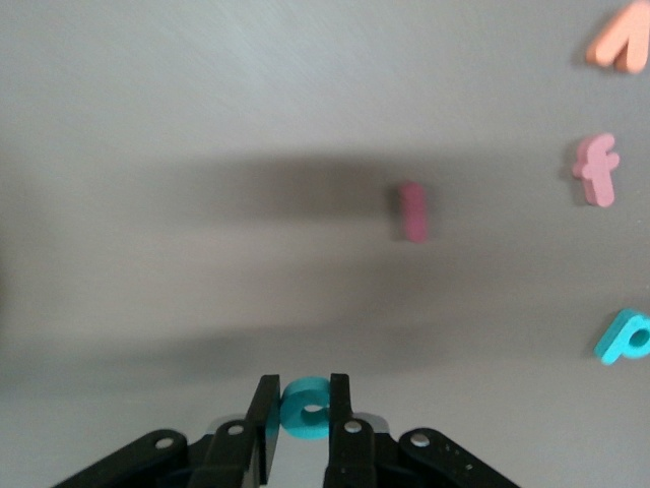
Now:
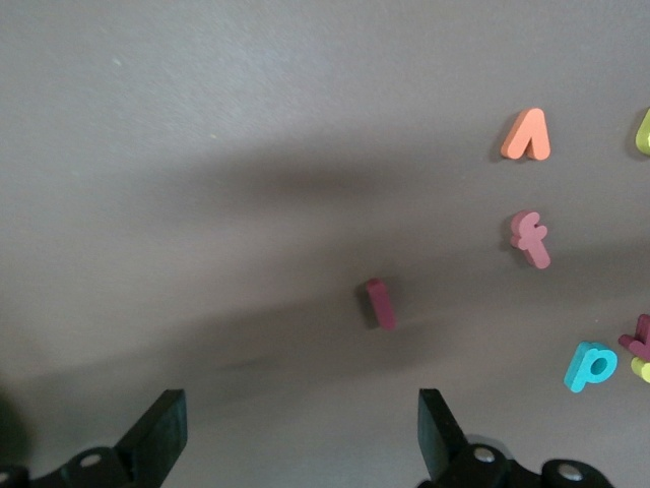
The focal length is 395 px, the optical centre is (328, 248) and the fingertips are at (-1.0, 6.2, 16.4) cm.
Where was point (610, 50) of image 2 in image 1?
out of view
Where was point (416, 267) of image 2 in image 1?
[460, 178]
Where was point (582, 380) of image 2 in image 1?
[616, 351]
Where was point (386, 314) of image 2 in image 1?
[416, 227]
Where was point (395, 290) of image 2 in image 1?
[431, 200]
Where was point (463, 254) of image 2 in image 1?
[515, 173]
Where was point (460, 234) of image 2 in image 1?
[517, 148]
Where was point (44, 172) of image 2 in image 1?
out of view
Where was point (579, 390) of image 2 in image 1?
[610, 363]
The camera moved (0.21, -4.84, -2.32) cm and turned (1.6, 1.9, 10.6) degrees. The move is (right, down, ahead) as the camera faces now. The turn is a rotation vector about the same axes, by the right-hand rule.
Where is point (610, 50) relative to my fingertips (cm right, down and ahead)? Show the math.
Same point in image 1: out of view, so can't triangulate
Estimated depth ≈ 18.9 cm
Right of the camera ≈ 13.7 cm
Down from the camera ≈ -9.6 cm
From the fingertips = (right, down, depth) - fingertips = (13.7, -9.6, 18.9) - (-1.0, 6.2, 16.4) = (14.7, -15.8, 2.5) cm
Is that point where the fingertips would close? no
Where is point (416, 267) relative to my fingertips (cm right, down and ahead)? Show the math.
Same point in image 1: (460, 178)
Lens distortion: small
Without the rotation = (460, 178) rotated by (-1.6, -1.9, -10.6) degrees = (431, 168)
Parallax in y = 168 - 267 = -99 px
Pixels from centre = 168 - 248 = -80 px
Depth = (focal length · move down - pixels from centre · move ahead) / parallax = (395 · (-4.84) - (-80) · (-2.32)) / (-99) = (-1911.8 - 185.6) / (-99) = -2097.4 / (-99) = 21.2 cm
Right of the camera = (x - centre x) · depth / focal length = (416 - 328) · 21.2 / 395 = 4.7 cm
Down from the camera = (y - centre y) · depth / focal length = (267 - 248) · 21.2 / 395 = 1.0 cm
From the fingertips = (right, down, depth) - fingertips = (4.7, 1.0, 21.2) - (-1.0, 6.2, 16.4) = (5.7, -5.2, 4.8) cm
Is that point where the fingertips would close? no
